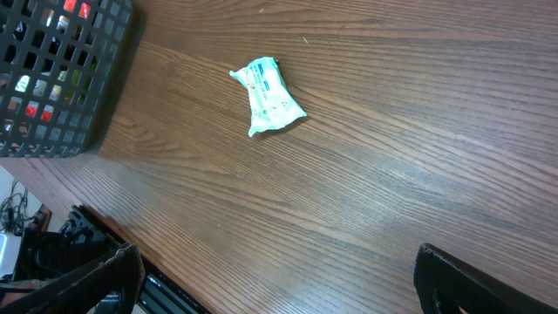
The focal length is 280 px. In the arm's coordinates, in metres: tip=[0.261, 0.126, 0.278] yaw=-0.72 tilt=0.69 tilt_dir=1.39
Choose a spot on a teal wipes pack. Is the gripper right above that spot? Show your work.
Teal wipes pack: at (275, 109)
Going straight down, the gripper lands at: (365, 215)
Gap right in the picture ≈ -0.115 m
Gap up in the picture ≈ 0.144 m
Picture right, in the arm's axes = (cos(yaw), sin(yaw)) = (cos(-0.72), sin(-0.72)) = (0.752, -0.659)
Picture up, in the arm's axes = (-sin(yaw), cos(yaw)) = (0.659, 0.752)
Move = gap right × picture right + gap up × picture up = -0.115 × (0.752, -0.659) + 0.144 × (0.659, 0.752) = (0.008, 0.184) m
Target = tip + move = (0.261, 0.126) + (0.008, 0.184) = (0.269, 0.310) m
Length of the move = √(0.008² + 0.184²) = 0.184 m
Lined up (within 0.02 m)? 0.184 ≥ 0.02, so no
